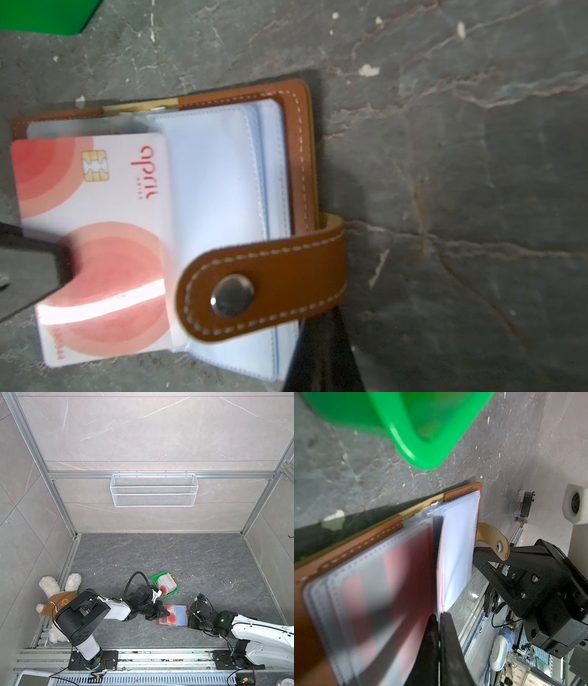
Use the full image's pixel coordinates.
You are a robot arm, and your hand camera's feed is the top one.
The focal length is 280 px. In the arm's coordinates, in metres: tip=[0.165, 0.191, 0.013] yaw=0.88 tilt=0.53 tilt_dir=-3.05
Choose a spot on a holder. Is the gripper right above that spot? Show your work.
Holder: pixel (300, 152)
Going straight down, the gripper lands at: (326, 308)
Gap right in the image ≈ -0.006 m
Gap up in the image ≈ 0.053 m
Image right, in the arm's axes = (cos(yaw), sin(yaw)) = (cos(0.88), sin(0.88)) = (0.637, 0.771)
Image up, in the arm's axes = (-sin(yaw), cos(yaw)) = (-0.771, 0.637)
Move = gap right × image right + gap up × image up = -0.006 × (0.637, 0.771) + 0.053 × (-0.771, 0.637) = (-0.045, 0.029) m
Goal = tip + move = (0.165, 0.191) + (-0.045, 0.029) = (0.120, 0.220) m
Distance to move = √((-0.045)² + 0.029²) = 0.054 m
Lined up (within 0.02 m)? 0.054 ≥ 0.02, so no
